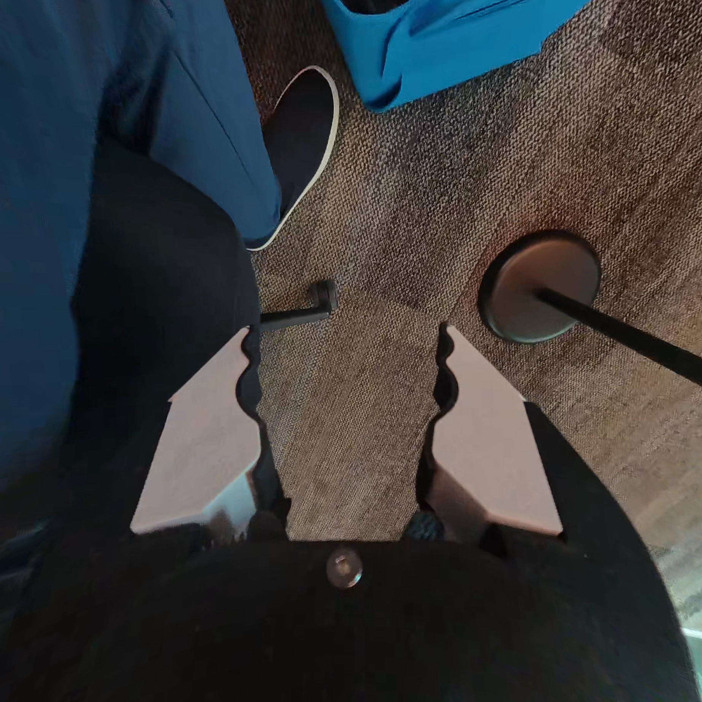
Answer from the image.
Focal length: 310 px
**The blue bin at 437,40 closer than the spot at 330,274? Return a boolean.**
True

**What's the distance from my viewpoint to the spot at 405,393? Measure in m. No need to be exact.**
0.79m

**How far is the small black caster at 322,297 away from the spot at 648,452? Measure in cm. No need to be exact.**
104cm

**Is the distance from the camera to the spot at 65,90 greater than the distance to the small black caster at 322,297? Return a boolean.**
False

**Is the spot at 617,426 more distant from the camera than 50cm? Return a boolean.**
True

